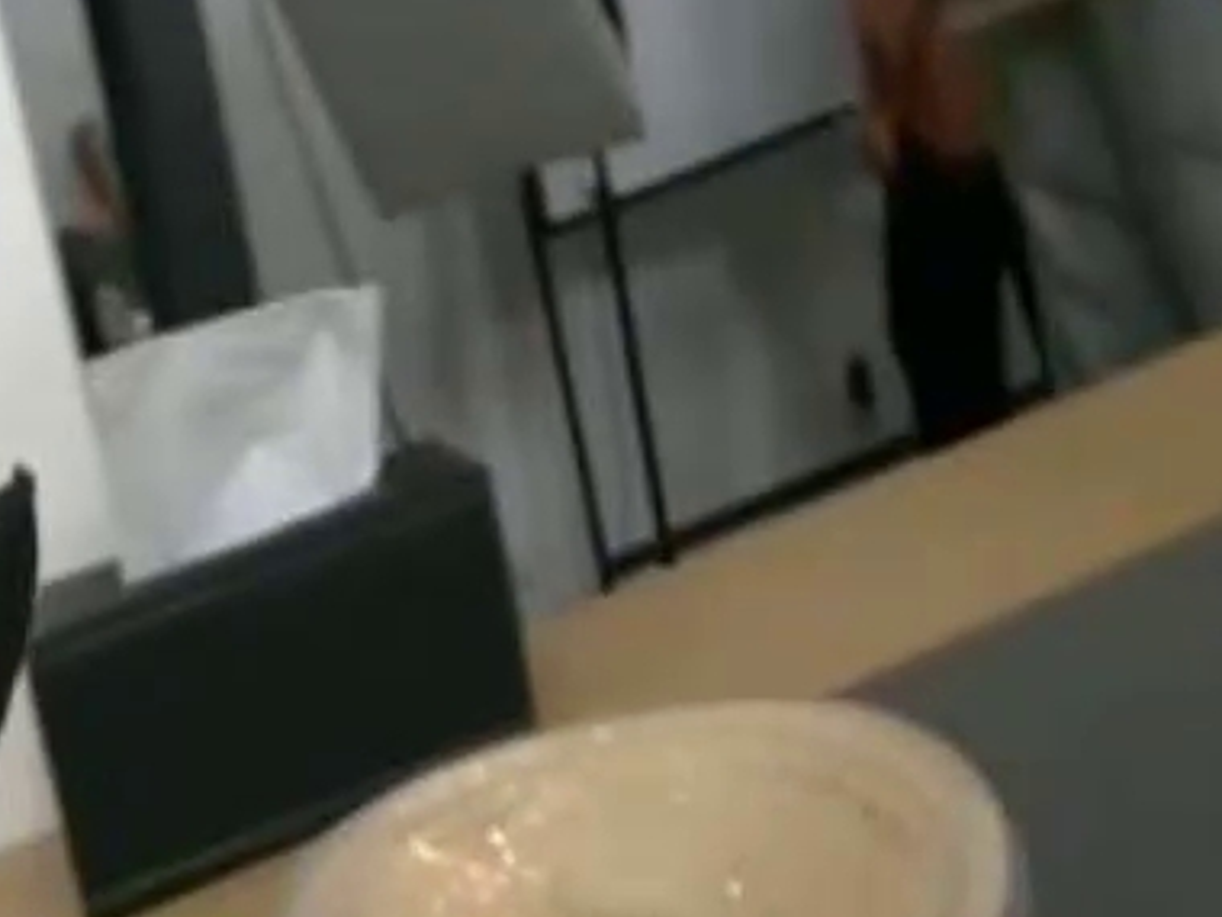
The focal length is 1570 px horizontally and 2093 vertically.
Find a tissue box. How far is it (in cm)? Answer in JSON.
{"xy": [262, 690], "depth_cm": 65.1}
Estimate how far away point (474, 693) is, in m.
0.68
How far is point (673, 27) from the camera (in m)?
3.10
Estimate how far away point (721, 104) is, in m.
3.15
